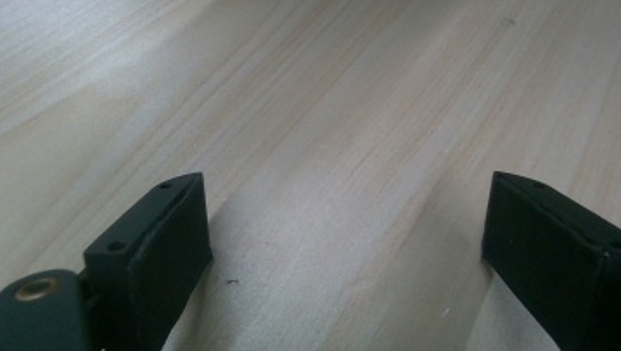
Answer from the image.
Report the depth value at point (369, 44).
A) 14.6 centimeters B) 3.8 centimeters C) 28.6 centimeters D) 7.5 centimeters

A

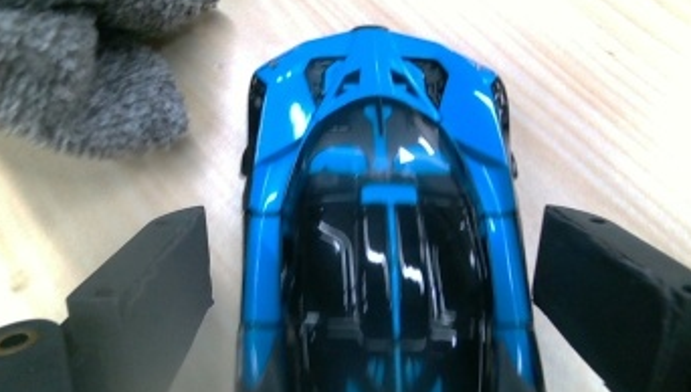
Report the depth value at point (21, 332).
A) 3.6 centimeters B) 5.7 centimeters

B

